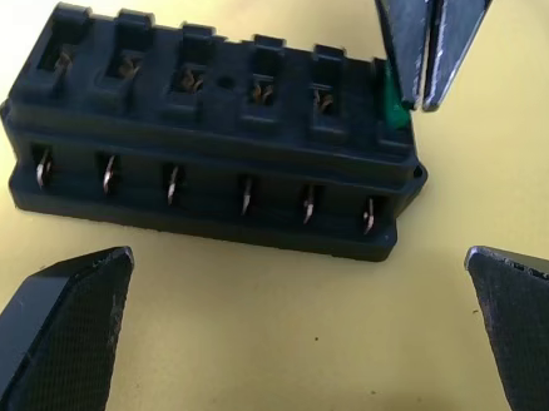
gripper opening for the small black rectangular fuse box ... 4.8cm
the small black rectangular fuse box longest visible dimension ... 8.9cm
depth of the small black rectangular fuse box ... 10.9cm
